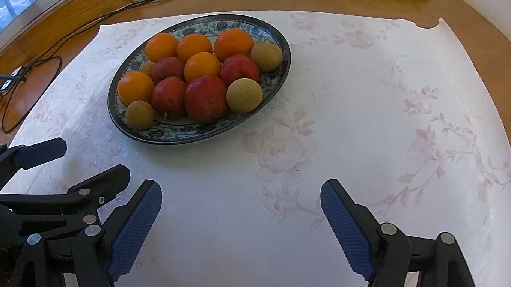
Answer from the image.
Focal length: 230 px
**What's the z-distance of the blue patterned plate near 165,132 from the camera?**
Approximately 17.0 centimetres.

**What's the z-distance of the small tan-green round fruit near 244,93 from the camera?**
Approximately 15.1 centimetres.

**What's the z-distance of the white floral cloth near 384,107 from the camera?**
Approximately 16.2 centimetres.

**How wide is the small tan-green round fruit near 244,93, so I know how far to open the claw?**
Approximately 2.4 centimetres.

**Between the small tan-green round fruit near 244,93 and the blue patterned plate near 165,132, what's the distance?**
Approximately 6.9 centimetres.

